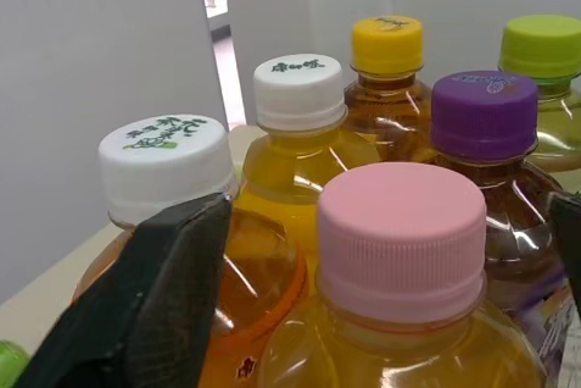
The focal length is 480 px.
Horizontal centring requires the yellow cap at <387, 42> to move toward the left.
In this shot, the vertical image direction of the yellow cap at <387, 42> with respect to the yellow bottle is up.
